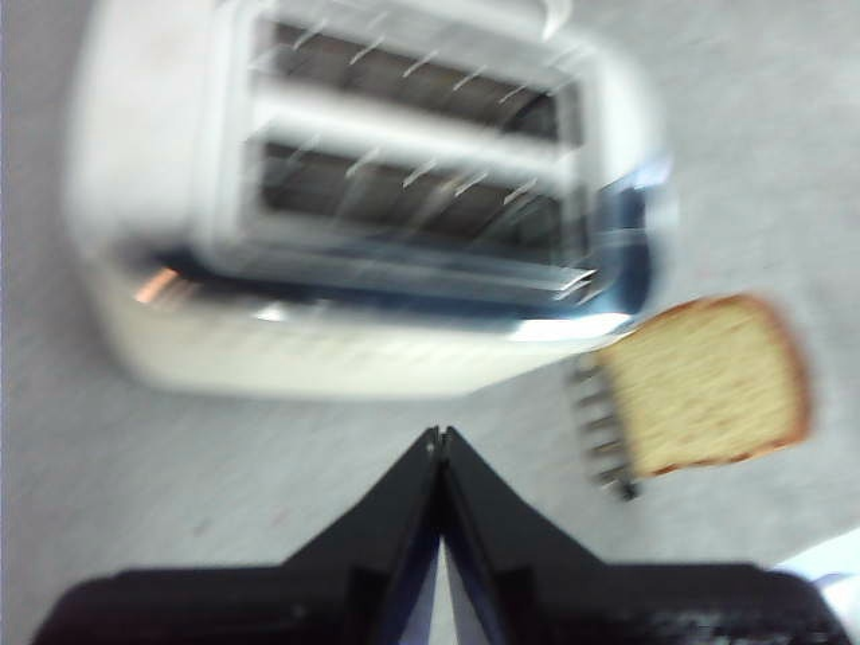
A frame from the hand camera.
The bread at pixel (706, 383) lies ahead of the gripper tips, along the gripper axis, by 25.4 centimetres.
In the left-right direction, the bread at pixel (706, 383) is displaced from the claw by 17.8 centimetres to the right.
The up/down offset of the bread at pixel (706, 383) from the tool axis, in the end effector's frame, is 10.9 centimetres down.
